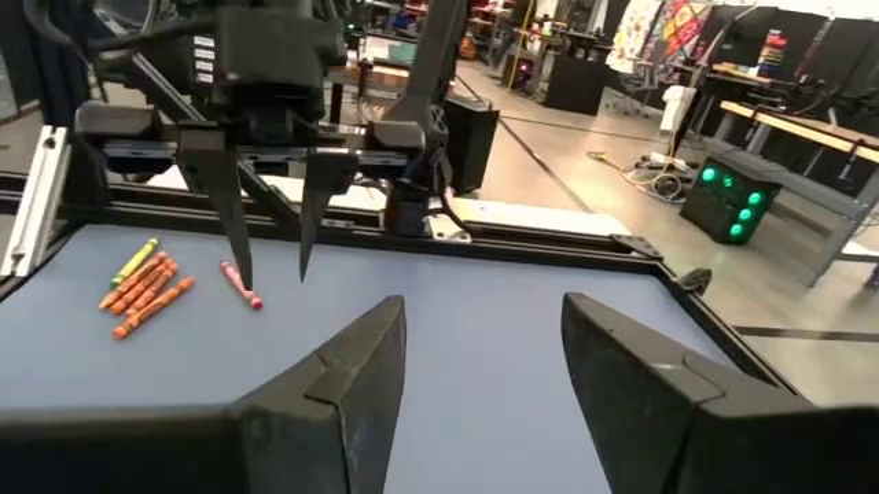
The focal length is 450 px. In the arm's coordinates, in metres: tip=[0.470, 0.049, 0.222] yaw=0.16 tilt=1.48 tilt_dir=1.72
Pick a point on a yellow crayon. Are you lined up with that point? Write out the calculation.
Yellow crayon: pixel (132, 265)
Where the gripper would land if it went straight down: below the picture
Gap right in the picture ≈ -0.277 m
Gap up in the picture ≈ 0.285 m
Picture right, in the arm's axes = (cos(yaw), sin(yaw)) = (cos(0.16), sin(0.16)) = (0.987, 0.159)
Picture up, in the arm's axes = (-sin(yaw), cos(yaw)) = (-0.159, 0.987)
Move = gap right × picture right + gap up × picture up = -0.277 × (0.987, 0.159) + 0.285 × (-0.159, 0.987) = (-0.319, 0.237) m
New position = tip + move = (0.470, 0.049) + (-0.319, 0.237) = (0.151, 0.286) m
Length of the move = √((-0.319)² + 0.237²) = 0.397 m
Lined up (within 0.02 m)? 0.397 ≥ 0.02, so no
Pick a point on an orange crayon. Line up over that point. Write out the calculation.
Orange crayon: pixel (117, 294)
Where the gripper would land if it went straight down: below the picture
Gap right in the picture ≈ -0.266 m
Gap up in the picture ≈ 0.243 m
Picture right, in the arm's axes = (cos(yaw), sin(yaw)) = (cos(0.16), sin(0.16)) = (0.987, 0.159)
Picture up, in the arm's axes = (-sin(yaw), cos(yaw)) = (-0.159, 0.987)
Move = gap right × picture right + gap up × picture up = -0.266 × (0.987, 0.159) + 0.243 × (-0.159, 0.987) = (-0.301, 0.198) m
New position = tip + move = (0.470, 0.049) + (-0.301, 0.198) = (0.169, 0.247) m
Length of the move = √((-0.301)² + 0.198²) = 0.360 m
Lined up before moving (within 0.02 m)? 0.360 ≥ 0.02, so no
